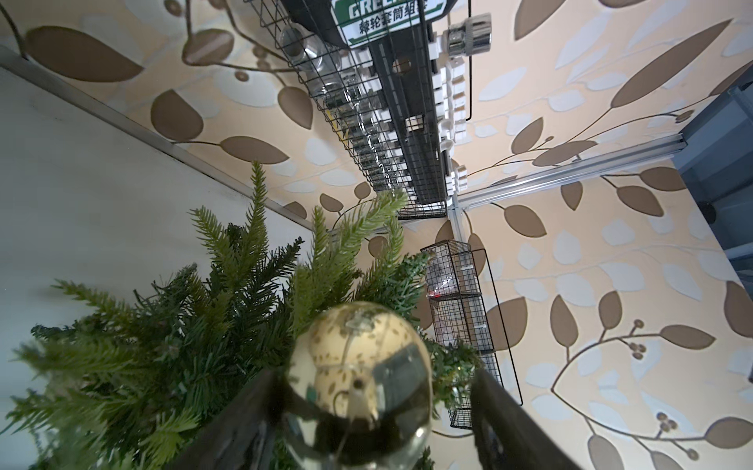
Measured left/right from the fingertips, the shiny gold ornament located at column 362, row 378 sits 0.4 cm left.
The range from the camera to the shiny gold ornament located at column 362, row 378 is 7.0 cm.
